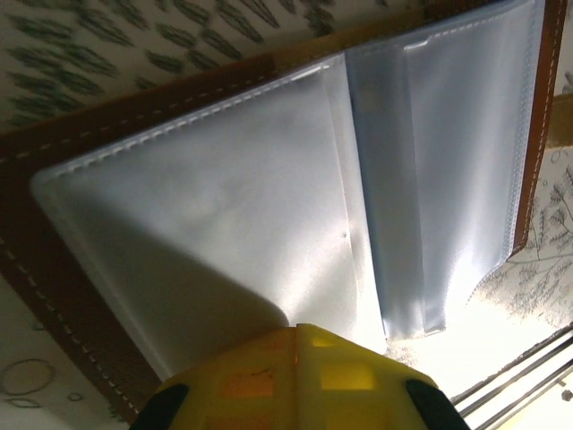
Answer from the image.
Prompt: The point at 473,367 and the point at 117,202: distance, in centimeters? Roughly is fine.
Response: 19 centimeters

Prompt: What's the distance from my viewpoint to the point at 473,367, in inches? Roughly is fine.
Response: 7 inches

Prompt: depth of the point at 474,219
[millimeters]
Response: 121 millimeters

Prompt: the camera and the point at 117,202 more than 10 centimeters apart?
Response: no

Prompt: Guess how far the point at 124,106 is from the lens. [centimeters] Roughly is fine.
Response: 6 centimeters

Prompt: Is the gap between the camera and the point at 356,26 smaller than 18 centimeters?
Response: yes

